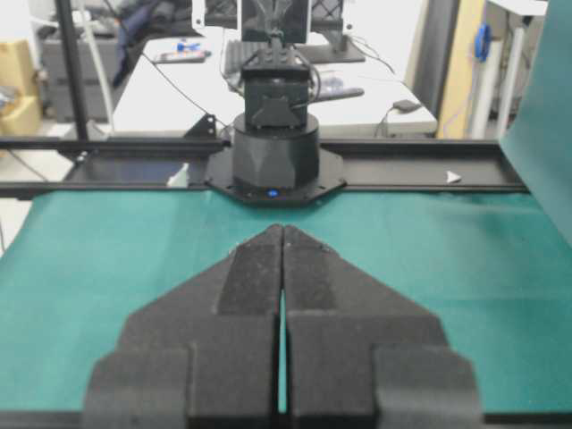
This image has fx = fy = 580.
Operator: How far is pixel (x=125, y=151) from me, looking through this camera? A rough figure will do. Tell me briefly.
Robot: About 0.9 m.
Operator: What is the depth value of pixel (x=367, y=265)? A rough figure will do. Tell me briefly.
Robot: 0.7 m.
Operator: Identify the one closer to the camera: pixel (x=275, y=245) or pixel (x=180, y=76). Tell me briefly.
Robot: Closer: pixel (x=275, y=245)
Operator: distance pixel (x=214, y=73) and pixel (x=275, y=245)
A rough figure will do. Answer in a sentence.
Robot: I get 1.3 m.
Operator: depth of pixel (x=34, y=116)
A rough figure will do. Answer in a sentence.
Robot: I'd estimate 3.3 m.
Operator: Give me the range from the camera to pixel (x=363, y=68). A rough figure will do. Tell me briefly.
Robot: About 1.4 m.
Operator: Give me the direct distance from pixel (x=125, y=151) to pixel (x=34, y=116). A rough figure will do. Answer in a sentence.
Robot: That's roughly 2.7 m.
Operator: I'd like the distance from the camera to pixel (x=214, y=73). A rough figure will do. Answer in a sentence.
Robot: It's 1.4 m away.
